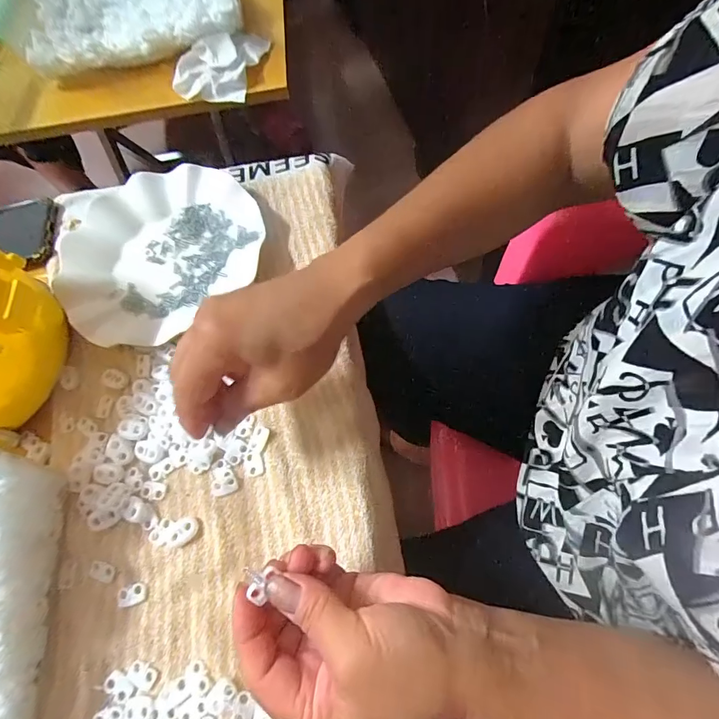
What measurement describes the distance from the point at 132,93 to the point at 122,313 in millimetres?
369

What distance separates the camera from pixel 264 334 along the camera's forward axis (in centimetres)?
20.7

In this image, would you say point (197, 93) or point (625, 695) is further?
point (197, 93)

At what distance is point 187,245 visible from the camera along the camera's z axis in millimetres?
391

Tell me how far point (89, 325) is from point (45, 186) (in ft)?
3.118

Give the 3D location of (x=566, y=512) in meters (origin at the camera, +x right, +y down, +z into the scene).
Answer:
(0.138, 0.102, 0.277)

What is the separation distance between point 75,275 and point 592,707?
1.559ft

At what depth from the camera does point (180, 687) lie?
26.0 cm

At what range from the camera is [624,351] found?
21.3 cm

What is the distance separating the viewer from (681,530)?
0.182 m

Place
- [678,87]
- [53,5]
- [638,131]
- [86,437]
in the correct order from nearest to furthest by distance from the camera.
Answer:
[678,87], [638,131], [86,437], [53,5]

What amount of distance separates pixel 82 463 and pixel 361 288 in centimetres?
25.7

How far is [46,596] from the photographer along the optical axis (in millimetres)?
279

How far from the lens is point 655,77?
0.211 metres

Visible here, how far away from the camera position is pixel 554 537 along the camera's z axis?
31.7cm

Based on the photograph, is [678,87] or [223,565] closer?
[678,87]

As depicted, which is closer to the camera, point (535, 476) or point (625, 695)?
point (625, 695)

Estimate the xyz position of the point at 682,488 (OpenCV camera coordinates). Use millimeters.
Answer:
(144, 58, 185)

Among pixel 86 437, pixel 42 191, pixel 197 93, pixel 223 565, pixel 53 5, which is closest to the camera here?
pixel 223 565

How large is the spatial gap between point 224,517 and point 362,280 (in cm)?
19.8

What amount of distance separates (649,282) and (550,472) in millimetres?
174

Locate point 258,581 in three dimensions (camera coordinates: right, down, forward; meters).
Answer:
(-0.050, 0.111, 0.207)

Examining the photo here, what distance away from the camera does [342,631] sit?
184 millimetres
